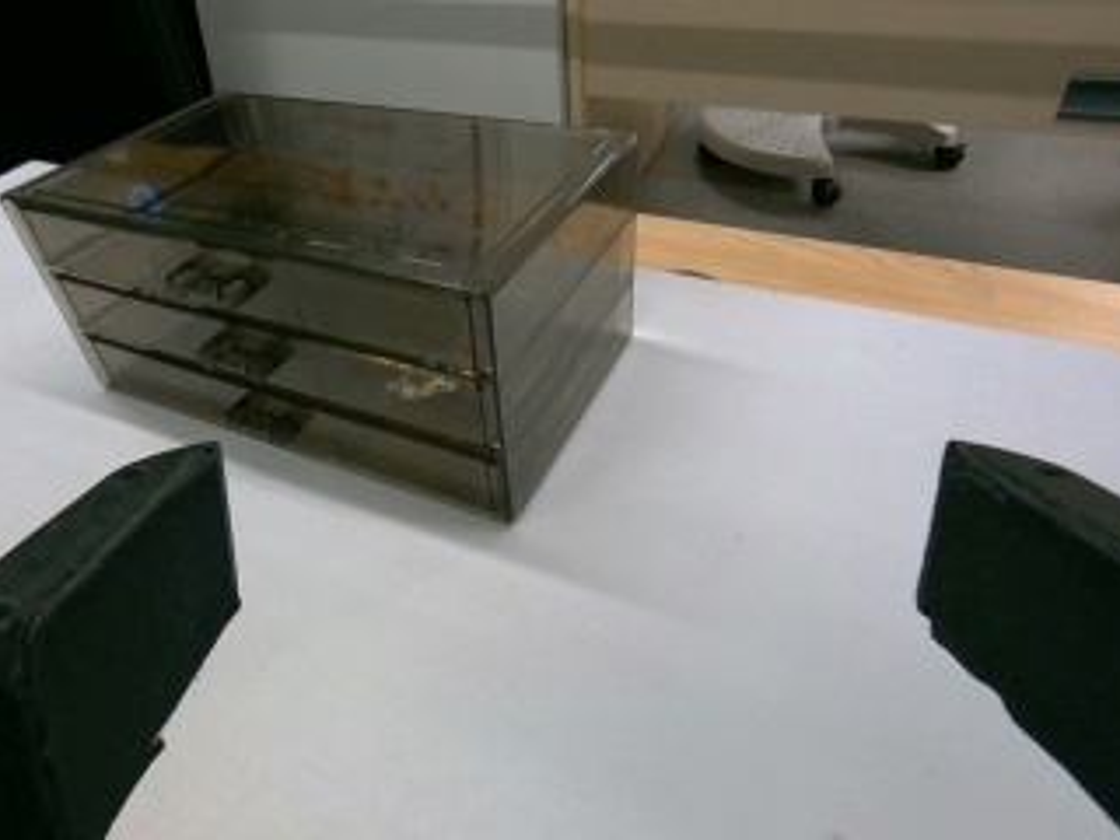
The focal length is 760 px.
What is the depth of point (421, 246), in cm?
37.0
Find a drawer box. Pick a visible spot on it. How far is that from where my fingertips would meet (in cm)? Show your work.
Where the fingertips would meet: pixel (569, 463), depth ≈ 11.2 cm
Drawer box: pixel (337, 271), depth ≈ 24.7 cm
Forward = object depth − fingertip depth = 24.7 − 11.2 = 13.5 cm
Right of the fingertips ≈ -6.5 cm
Down from the fingertips ≈ -5.5 cm
Total distance = √(forward² + right² + down²) = √(13.5² + (-6.5)² + (-5.5)²) = 16.0 cm
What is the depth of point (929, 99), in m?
1.222
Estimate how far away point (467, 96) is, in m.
1.487
